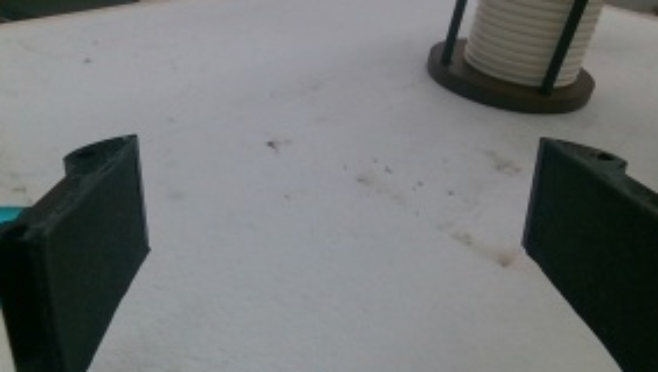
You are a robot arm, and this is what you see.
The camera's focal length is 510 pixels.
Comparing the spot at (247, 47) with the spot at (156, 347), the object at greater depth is the spot at (247, 47).
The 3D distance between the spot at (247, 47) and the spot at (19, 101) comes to 161 millimetres.
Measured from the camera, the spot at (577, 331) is 177 millimetres away.
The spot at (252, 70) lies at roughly 332 millimetres from the camera.
